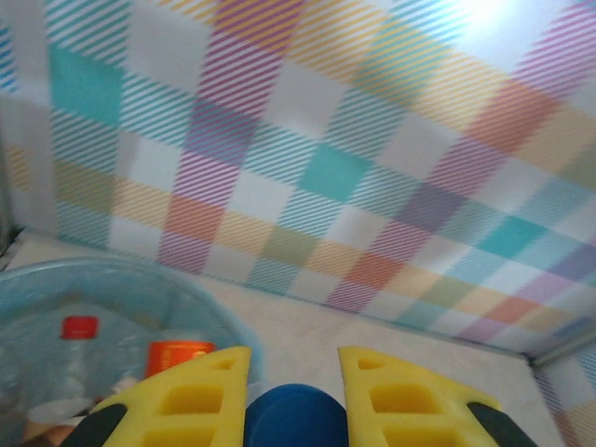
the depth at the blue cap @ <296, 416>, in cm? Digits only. 8.3
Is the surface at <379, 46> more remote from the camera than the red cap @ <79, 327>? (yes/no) yes
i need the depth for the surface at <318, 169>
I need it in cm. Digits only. 54.3
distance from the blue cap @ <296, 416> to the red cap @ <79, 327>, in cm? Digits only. 32.3
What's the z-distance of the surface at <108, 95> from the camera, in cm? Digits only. 46.6
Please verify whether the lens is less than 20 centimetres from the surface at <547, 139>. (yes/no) no
